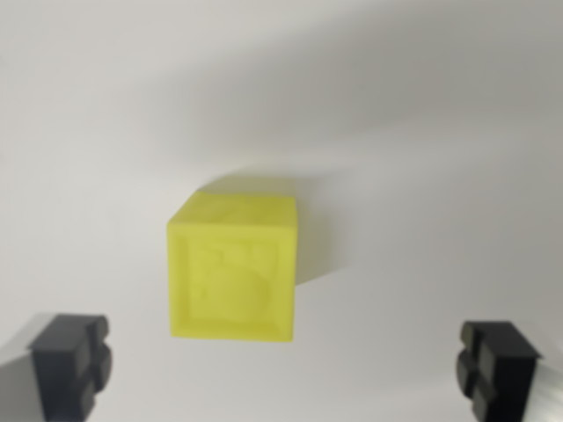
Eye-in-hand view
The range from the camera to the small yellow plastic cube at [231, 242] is 0.188m.
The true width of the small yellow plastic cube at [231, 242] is 0.054m.
